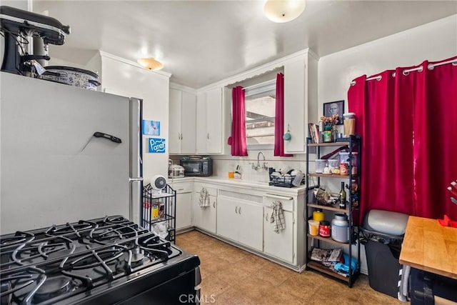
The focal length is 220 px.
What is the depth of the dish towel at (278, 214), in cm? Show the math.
Endpoints: (275, 200), (278, 233)
Physical size ≈ 36.4 cm
Apparent size = √((278 − 275)² + (233 − 200)²) = 33 px
Depth = focal length × physical size ÷ apparent size = 220 × 36.4 ÷ 33 = 242.7 cm
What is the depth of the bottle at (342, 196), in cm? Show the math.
Endpoints: (342, 181), (342, 208)
Physical size ≈ 27.5 cm
Apparent size = 208 − 181 = 27 px
Depth = focal length × physical size ÷ apparent size = 220 × 27.5 ÷ 27 = 224.1 cm
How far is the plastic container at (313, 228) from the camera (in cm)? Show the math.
Endpoints: (313, 220), (313, 236)
Physical size ≈ 17.5 cm
Apparent size = 236 − 220 = 16 px
Depth = focal length × physical size ÷ apparent size = 220 × 17.5 ÷ 16 = 240.6 cm
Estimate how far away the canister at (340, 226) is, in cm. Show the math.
Endpoints: (340, 213), (340, 242)
Physical size ≈ 29.3 cm
Apparent size = 242 − 213 = 29 px
Depth = focal length × physical size ÷ apparent size = 220 × 29.3 ÷ 29 = 222.3 cm
